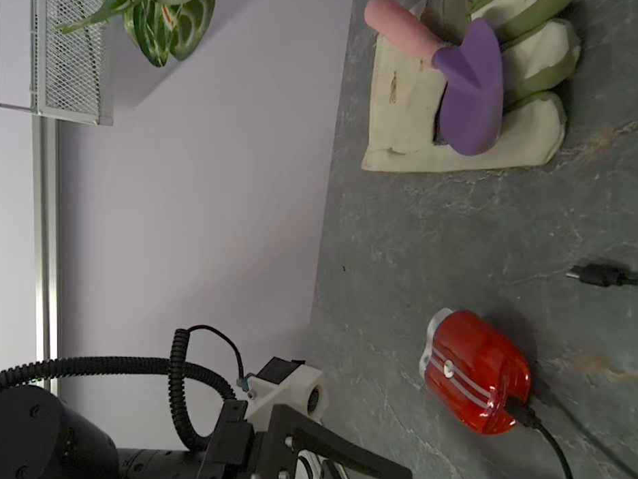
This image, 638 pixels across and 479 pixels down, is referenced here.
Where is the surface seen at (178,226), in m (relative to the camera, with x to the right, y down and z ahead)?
(-0.205, -0.017, 0.640)

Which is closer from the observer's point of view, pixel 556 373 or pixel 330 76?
pixel 556 373

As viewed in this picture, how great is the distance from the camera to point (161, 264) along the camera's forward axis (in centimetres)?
64.4

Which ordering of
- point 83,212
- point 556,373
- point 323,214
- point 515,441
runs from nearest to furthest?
1. point 556,373
2. point 515,441
3. point 83,212
4. point 323,214

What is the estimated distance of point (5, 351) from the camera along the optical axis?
0.604 m

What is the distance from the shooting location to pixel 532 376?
0.885 feet

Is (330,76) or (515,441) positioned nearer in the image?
(515,441)

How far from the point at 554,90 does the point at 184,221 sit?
1.587ft

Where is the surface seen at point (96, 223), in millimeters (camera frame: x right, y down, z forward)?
(-315, -21, 611)

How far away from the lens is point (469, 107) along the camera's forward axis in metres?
0.324

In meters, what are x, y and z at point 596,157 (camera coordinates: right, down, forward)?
(0.131, -0.035, 0.250)

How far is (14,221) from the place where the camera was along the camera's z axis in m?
0.581

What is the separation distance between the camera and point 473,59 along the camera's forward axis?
32.9cm

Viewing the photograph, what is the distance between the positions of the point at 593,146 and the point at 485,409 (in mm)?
135

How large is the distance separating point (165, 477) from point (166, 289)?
439mm

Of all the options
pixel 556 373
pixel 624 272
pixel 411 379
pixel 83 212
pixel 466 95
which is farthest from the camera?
pixel 83 212

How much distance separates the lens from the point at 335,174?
0.626 m

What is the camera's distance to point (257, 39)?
0.618 metres

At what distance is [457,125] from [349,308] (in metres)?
0.250

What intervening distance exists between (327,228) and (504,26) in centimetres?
36.2

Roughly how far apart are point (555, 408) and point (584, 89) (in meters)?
0.152

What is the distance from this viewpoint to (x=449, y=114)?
35.6cm

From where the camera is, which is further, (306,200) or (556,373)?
(306,200)
